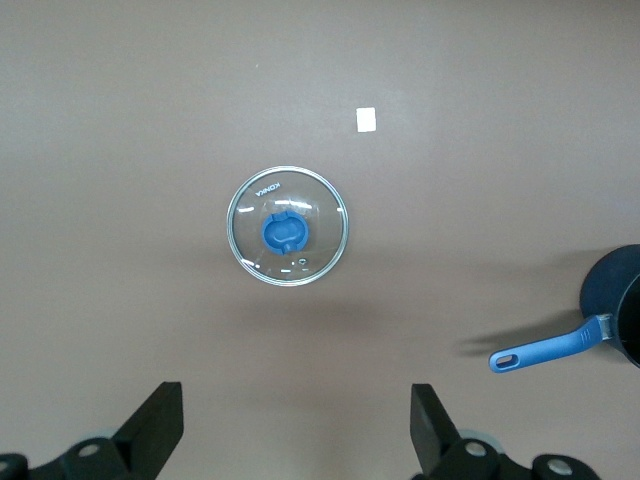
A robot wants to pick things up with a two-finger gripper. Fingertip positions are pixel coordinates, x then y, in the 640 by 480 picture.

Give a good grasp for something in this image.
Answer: [[261, 213], [311, 245]]

